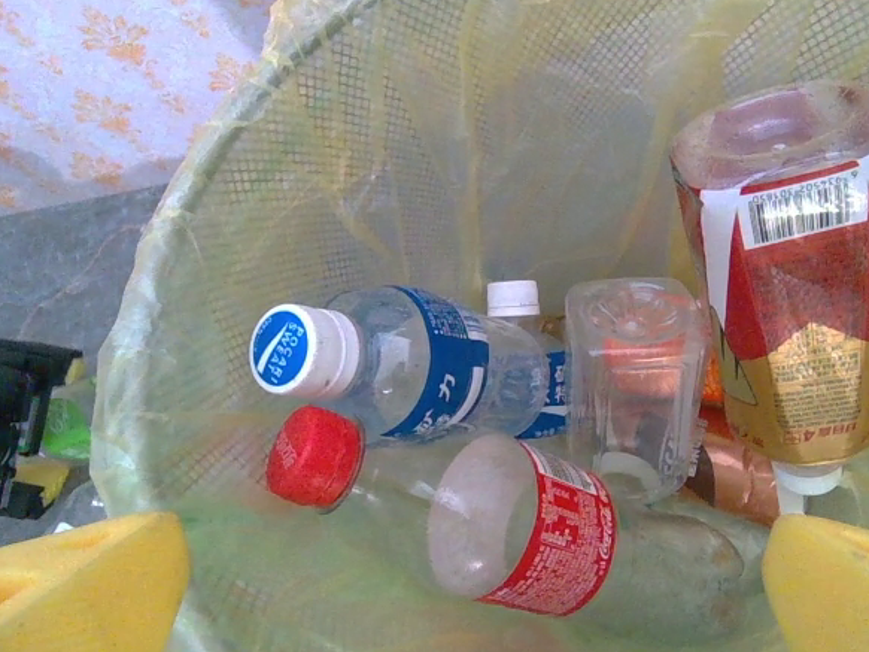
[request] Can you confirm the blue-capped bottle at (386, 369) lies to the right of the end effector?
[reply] No
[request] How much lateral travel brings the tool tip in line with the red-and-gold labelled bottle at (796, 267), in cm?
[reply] For the red-and-gold labelled bottle at (796, 267): 10.4cm to the right.
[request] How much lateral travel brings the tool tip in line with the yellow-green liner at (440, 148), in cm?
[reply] Approximately 1.5cm to the left.
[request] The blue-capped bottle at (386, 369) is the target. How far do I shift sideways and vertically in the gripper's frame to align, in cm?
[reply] To line the gripper up with the blue-capped bottle at (386, 369) in its own frame, it should move 3.1cm to the left and 3.2cm down.
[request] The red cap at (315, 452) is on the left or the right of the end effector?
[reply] Left.
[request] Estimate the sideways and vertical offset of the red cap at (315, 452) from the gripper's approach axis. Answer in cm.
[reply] To line the gripper up with the red cap at (315, 452) in its own frame, it should move 5.0cm to the left and 4.4cm down.
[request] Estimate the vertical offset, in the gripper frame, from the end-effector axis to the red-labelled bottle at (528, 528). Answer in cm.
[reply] The TCP, moving up or down in gripper coordinates to center on the red-labelled bottle at (528, 528), needs to go 8.3cm down.
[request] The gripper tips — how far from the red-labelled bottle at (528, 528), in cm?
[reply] The red-labelled bottle at (528, 528) is 12.0cm away.
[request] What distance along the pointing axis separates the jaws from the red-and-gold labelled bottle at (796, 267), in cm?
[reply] About 10.8cm, forward only.
